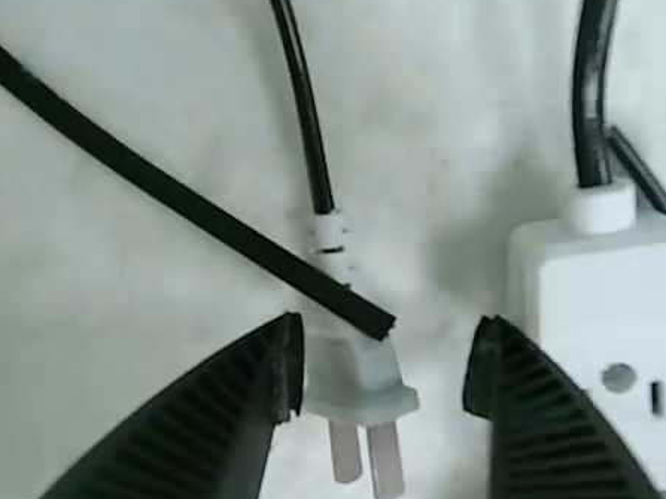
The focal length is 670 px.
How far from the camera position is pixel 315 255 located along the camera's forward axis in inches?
5.32

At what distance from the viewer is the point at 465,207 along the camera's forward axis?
0.440 feet

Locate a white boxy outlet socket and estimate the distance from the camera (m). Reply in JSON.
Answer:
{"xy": [614, 318], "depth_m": 0.119}

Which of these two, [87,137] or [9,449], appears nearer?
[87,137]

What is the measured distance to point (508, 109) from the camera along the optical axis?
0.127 metres

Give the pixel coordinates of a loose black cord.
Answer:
(108, 146)

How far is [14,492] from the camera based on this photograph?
0.524ft

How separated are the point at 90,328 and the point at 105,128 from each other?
44 millimetres

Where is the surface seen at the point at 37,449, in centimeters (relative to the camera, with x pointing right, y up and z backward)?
(-6.7, -4.6, -15.6)

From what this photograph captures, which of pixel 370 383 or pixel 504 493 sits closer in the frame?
pixel 504 493

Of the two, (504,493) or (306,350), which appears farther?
(306,350)

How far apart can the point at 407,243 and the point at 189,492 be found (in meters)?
0.068

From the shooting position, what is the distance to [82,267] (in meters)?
0.141

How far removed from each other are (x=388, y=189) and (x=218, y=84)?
0.127ft

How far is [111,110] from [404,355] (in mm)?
78

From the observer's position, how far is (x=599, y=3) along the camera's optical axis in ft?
0.344

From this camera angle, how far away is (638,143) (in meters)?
0.128

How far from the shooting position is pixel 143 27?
0.126 metres

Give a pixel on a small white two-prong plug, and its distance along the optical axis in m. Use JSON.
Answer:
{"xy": [359, 392], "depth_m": 0.124}

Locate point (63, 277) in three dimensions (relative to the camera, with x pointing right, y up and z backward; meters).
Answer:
(-0.057, -0.006, -0.142)
